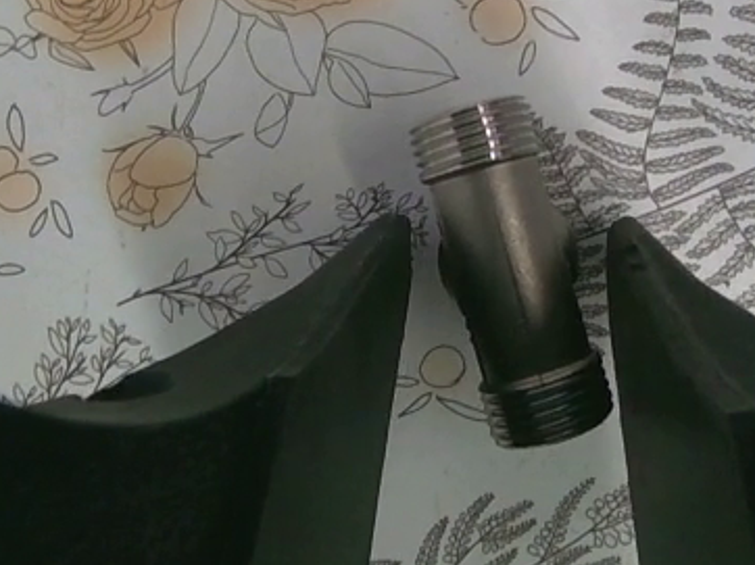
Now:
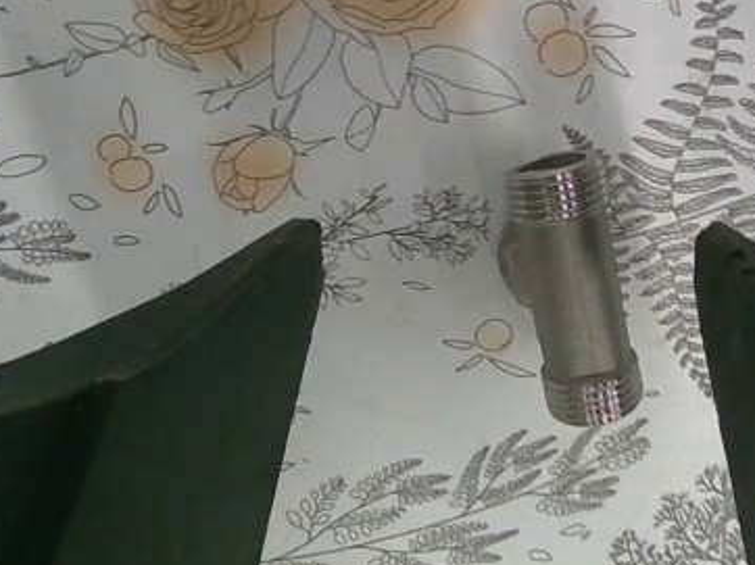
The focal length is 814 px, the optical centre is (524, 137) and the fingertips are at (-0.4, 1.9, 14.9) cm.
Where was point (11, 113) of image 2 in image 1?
out of view
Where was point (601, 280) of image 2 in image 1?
[537, 252]
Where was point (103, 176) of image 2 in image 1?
out of view
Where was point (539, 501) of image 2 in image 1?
out of view
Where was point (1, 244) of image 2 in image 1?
out of view
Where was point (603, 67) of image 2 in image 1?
[546, 31]
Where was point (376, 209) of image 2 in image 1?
[292, 215]
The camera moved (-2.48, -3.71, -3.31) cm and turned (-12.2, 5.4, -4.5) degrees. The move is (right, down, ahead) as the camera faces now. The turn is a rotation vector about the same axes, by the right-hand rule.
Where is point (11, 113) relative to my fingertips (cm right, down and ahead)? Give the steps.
Match in image 1: out of view, so can't triangulate
Estimated depth ≈ 16.9 cm
Right of the camera = (x - centre x) * depth / focal length = (11 - 524) * 16.9 / 814 = -10.7 cm
Down from the camera = (y - centre y) * depth / focal length = (113 - 137) * 16.9 / 814 = -0.5 cm
From the fingertips = (right, down, depth) - fingertips = (-10.7, -0.5, 16.9) - (-0.4, 1.9, 14.9) = (-10.3, -2.4, 2.0) cm
Between the fingers? no
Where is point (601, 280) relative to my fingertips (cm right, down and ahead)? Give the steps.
Match in image 1: (537, 252)
Lens distortion: small
Without the rotation = (537, 252) rotated by (12.2, -5.4, 4.5) degrees = (458, 76)
Shift in y = 76 - 280 = -204 px
Pixels from centre = 76 - 137 = -61 px
Depth = (focal length * move down - pixels from centre * move ahead) / shift = (814 * (-3.71) - (-61) * (-3.31)) / (-204) = (-3019.94 - 201.91) / (-204) = -3221.85 / (-204) = 15.8 cm
Right of the camera = (x - centre x) * depth / focal length = (601 - 524) * 15.8 / 814 = 1.5 cm
Down from the camera = (y - centre y) * depth / focal length = (280 - 137) * 15.8 / 814 = 2.8 cm
From the fingertips = (right, down, depth) - fingertips = (1.5, 2.8, 15.8) - (-0.4, 1.9, 14.9) = (1.9, 0.9, 0.9) cm
Between the fingers? maybe
